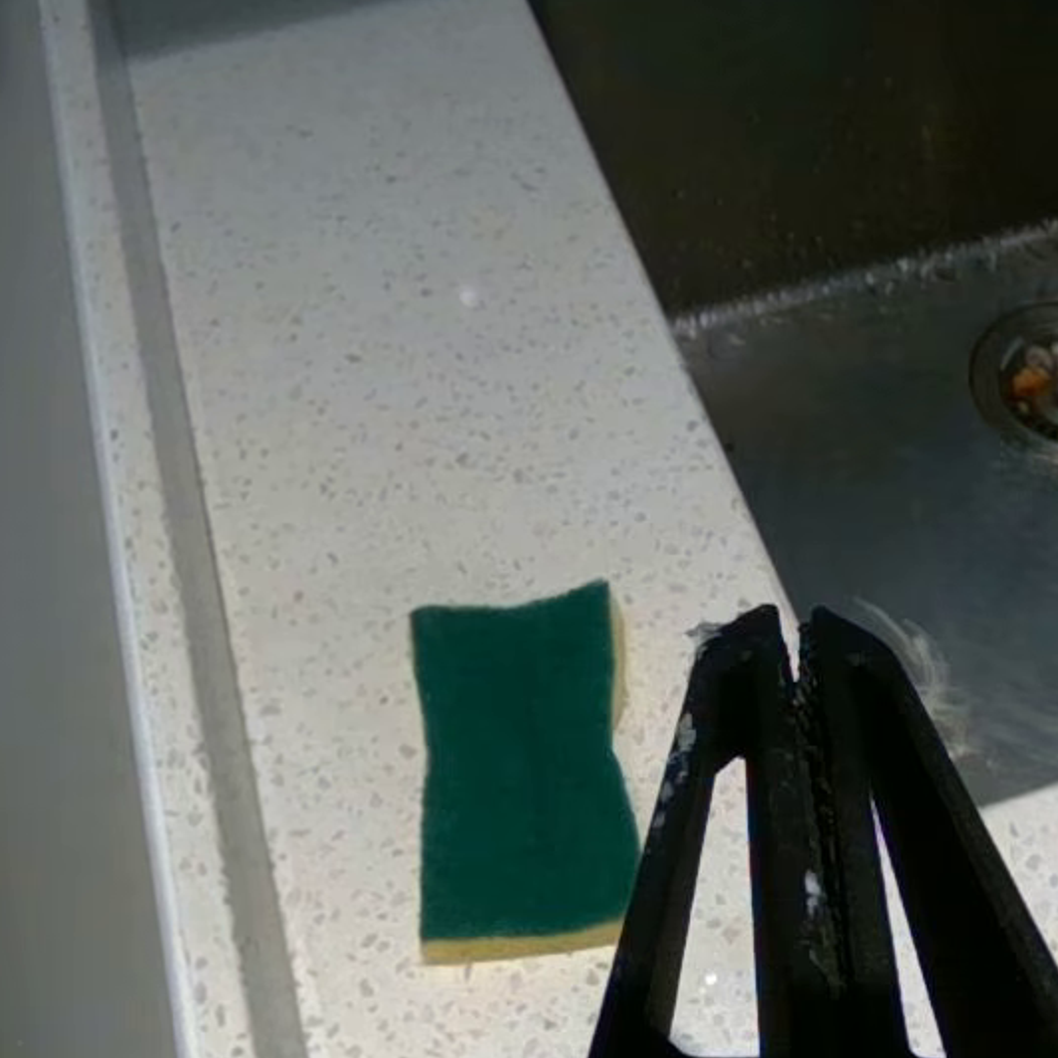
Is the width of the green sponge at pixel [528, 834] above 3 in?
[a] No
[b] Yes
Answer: a
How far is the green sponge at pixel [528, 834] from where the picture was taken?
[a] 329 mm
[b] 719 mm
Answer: a
